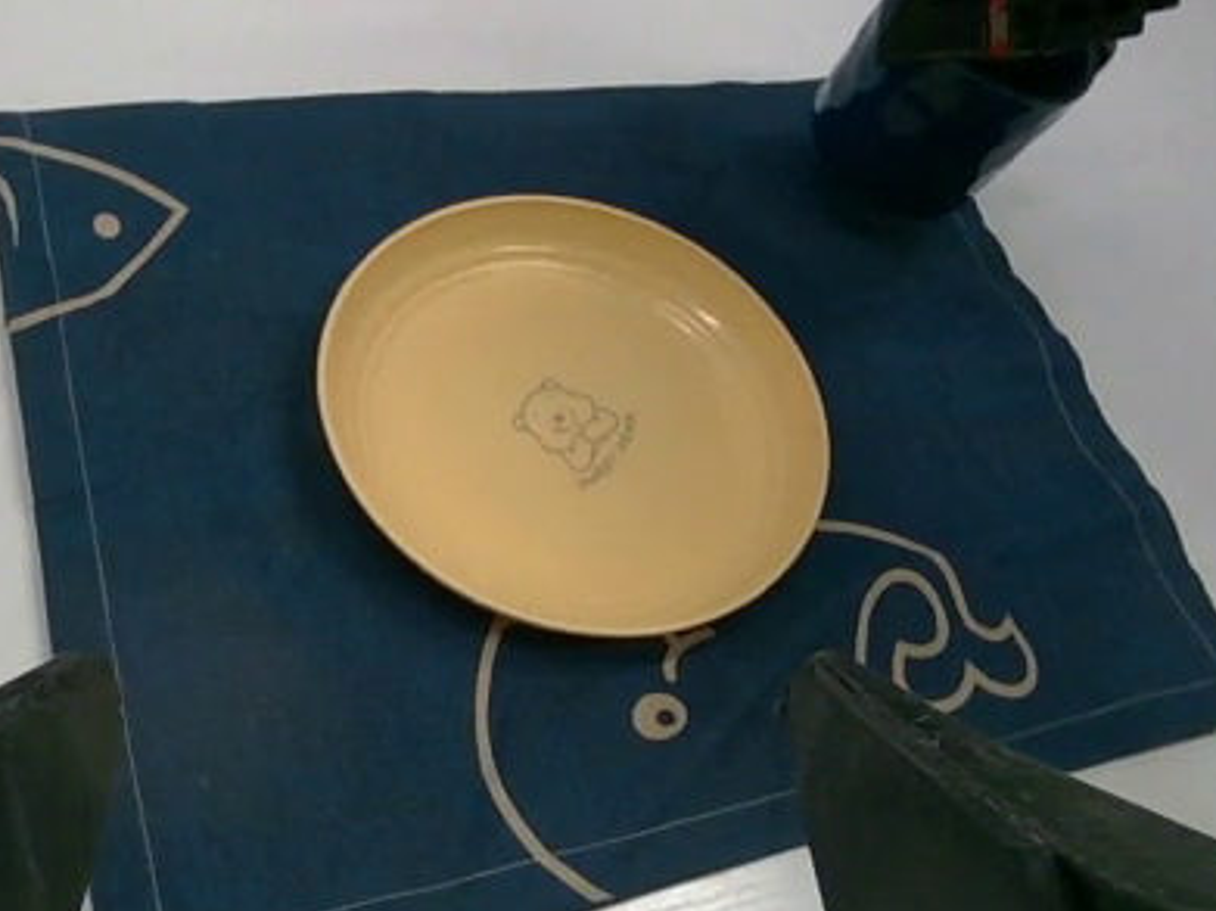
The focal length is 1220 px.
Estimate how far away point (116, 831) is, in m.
0.369
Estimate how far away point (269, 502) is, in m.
0.435
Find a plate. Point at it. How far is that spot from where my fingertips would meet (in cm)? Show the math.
Where the fingertips would meet: pixel (452, 670), depth: about 14.9 cm
Plate: pixel (570, 411), depth: about 48.2 cm
Forward = object depth - fingertip depth = 48.2 - 14.9 = 33.3 cm
Right of the fingertips: about 3.4 cm
Down from the fingertips: about -6.6 cm
Straight-line distance = sqrt(forward^2 + right^2 + down^2) = sqrt(33.3^2 + 3.4^2 + (-6.6)^2) = 34.1 cm
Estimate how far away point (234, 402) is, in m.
0.452
